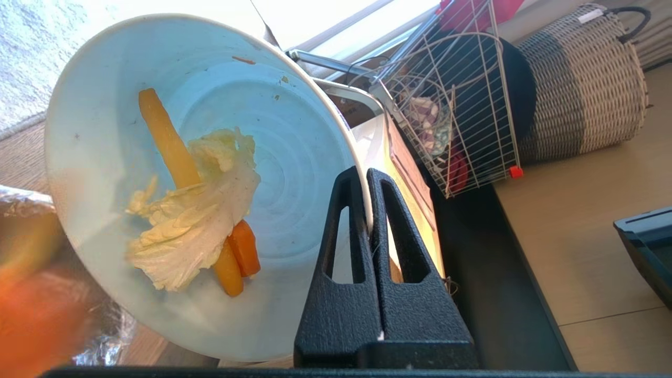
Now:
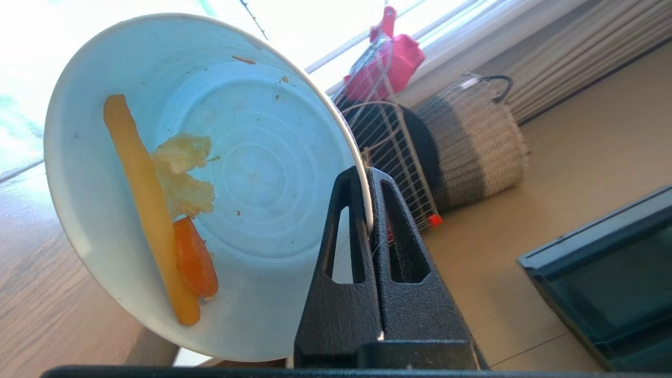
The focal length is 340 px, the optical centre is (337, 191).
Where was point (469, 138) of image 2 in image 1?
[574, 84]
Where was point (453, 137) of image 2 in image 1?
[556, 81]
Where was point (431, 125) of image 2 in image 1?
[531, 66]
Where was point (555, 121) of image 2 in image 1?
out of view
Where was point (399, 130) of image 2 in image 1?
[494, 68]
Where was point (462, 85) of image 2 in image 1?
[578, 19]
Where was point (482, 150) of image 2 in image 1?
[588, 99]
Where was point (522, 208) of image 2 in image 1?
[624, 169]
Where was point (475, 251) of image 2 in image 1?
[558, 209]
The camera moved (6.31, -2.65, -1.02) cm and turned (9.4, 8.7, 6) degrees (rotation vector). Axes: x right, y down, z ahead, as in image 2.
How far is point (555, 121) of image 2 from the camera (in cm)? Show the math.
Match in image 1: out of view, so can't triangulate
Depth by eye ≈ 120.3 cm
